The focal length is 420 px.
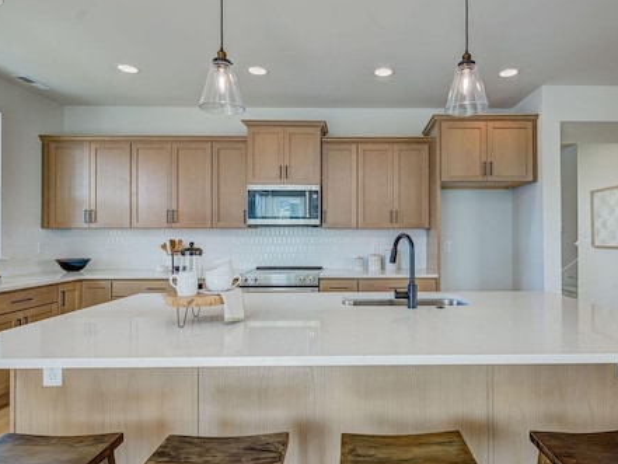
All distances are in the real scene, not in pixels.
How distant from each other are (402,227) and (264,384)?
2.82 m

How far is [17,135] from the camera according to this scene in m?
4.26

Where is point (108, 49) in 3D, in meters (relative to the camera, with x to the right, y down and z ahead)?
(-1.47, -1.35, 3.38)

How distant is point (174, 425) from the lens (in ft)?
5.35

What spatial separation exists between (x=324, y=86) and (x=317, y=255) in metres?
1.72

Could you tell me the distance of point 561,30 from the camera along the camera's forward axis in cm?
274

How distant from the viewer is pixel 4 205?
13.4 ft

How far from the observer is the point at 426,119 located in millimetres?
4546

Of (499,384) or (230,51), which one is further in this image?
(230,51)

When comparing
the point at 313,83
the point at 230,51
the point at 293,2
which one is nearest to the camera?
the point at 293,2

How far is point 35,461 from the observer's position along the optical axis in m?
1.31

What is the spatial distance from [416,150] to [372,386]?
3060 millimetres

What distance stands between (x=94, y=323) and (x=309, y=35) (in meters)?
2.29

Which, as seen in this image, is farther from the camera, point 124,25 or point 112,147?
point 112,147

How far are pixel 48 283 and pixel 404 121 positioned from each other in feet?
12.2

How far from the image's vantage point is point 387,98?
13.9ft

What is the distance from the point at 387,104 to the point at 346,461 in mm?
3876

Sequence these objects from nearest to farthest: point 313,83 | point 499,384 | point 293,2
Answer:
1. point 499,384
2. point 293,2
3. point 313,83

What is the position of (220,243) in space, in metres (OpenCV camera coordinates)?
(-0.94, 0.13, 4.71)

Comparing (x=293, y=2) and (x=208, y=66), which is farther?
(x=208, y=66)

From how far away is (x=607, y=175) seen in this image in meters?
5.07

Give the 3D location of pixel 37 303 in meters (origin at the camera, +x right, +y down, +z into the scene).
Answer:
(-2.20, 0.59, 3.67)

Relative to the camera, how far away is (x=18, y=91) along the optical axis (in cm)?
427
